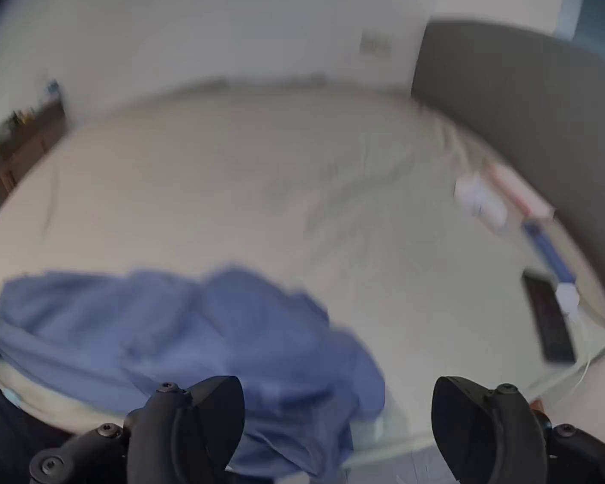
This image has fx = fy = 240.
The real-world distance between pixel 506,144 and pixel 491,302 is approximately 64.8 centimetres.
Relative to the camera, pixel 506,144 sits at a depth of 55.7 centimetres.
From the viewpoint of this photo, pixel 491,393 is 5.5 centimetres away.
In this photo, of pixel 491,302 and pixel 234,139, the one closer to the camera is pixel 491,302.
